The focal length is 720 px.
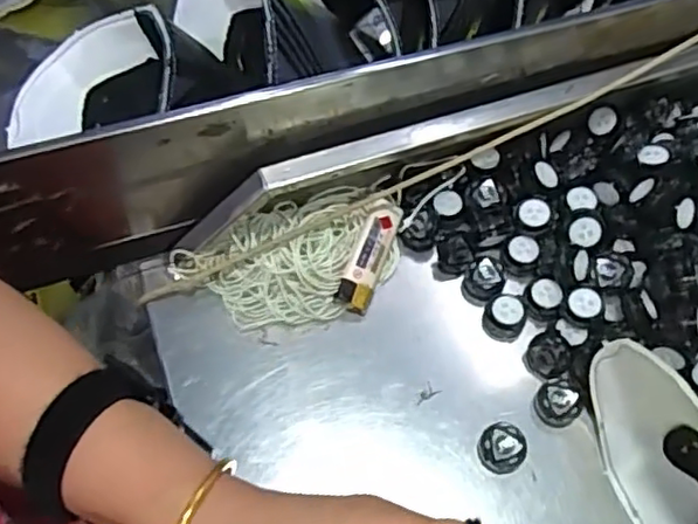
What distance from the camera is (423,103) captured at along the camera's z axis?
18.41 inches

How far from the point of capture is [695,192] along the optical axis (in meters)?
0.47

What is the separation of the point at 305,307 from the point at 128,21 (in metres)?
0.23

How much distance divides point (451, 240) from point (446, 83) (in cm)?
10.2

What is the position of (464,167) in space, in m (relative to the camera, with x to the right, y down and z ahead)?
(0.080, -0.065, 0.495)

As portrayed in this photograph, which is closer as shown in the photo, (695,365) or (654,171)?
(695,365)

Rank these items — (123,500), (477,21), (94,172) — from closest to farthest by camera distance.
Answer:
(123,500) < (94,172) < (477,21)

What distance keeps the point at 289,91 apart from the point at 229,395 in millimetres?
195

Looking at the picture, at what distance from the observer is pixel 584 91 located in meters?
0.47

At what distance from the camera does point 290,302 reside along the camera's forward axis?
18.79 inches

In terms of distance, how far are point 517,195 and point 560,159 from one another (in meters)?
0.04

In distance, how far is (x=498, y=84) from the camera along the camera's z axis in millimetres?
469

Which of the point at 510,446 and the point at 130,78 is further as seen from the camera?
the point at 130,78

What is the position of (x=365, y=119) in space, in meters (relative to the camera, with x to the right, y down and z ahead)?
(0.011, -0.091, 0.462)

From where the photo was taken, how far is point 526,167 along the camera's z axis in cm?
50.2

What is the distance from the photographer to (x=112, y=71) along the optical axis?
509mm

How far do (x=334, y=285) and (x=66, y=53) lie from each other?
9.85 inches

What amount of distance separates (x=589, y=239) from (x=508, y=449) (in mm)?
146

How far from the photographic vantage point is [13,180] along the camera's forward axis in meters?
0.41

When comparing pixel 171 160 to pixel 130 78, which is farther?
pixel 130 78

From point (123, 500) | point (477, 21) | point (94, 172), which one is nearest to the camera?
point (123, 500)

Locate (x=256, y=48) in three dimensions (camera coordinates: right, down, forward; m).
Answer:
(-0.065, -0.151, 0.512)

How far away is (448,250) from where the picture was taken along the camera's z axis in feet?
1.58
